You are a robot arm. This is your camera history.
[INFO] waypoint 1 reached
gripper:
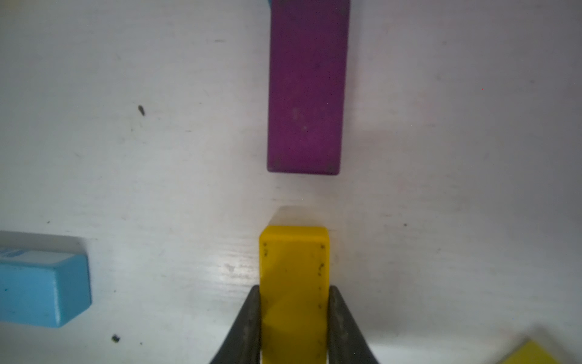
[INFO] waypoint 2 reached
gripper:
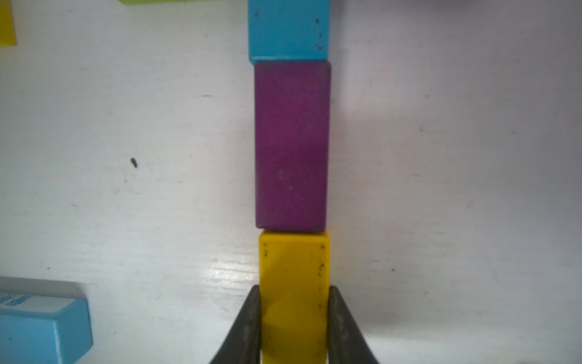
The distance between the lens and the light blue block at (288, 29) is 7.2 centimeters.
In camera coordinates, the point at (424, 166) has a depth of 8.7 centimeters.
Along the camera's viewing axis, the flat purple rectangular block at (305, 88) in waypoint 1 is 7.7 centimeters out.
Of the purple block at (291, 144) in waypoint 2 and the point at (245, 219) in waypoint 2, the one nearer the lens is the purple block at (291, 144) in waypoint 2.
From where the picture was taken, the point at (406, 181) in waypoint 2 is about 8.9 centimeters away.
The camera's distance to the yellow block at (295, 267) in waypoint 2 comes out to 8.1 centimeters.
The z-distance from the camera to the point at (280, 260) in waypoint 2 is 8.1 centimeters.
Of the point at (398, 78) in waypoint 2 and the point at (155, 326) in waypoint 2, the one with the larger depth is the point at (155, 326) in waypoint 2.
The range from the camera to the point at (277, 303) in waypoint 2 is 8.2 centimeters.
